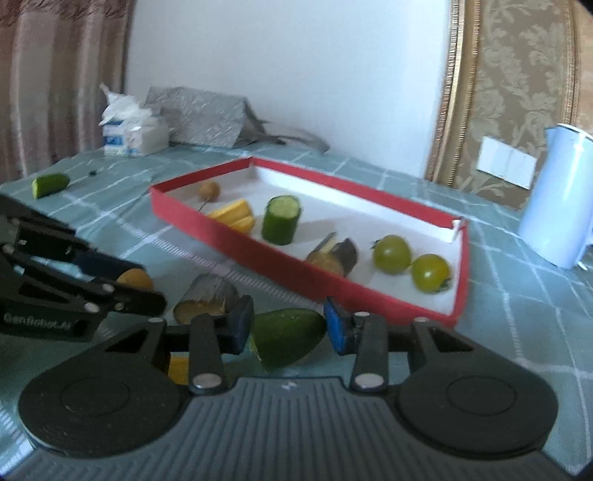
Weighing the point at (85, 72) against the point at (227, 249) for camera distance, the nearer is the point at (227, 249).
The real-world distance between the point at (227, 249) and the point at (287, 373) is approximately 123 mm.
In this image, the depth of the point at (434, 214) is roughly 303 mm.
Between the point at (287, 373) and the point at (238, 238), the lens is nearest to the point at (287, 373).
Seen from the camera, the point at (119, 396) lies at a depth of 44 mm.
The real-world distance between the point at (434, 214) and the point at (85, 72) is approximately 1257 mm.
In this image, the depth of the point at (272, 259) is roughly 206 mm.
